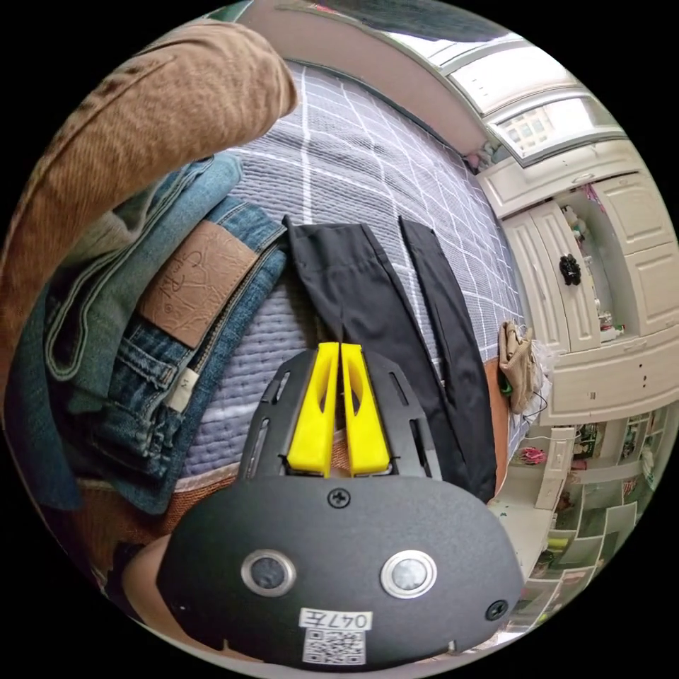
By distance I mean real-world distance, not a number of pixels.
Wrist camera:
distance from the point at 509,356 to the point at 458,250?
approx 83.7 centimeters

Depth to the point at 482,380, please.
Roughly 85.3 centimeters.

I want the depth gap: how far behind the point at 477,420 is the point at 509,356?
31.7 centimeters, approximately.

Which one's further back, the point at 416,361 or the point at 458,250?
The point at 458,250 is the farther one.

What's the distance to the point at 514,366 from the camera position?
The depth is 110.9 centimeters.

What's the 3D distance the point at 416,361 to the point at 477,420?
Straight line: 59.7 centimeters.

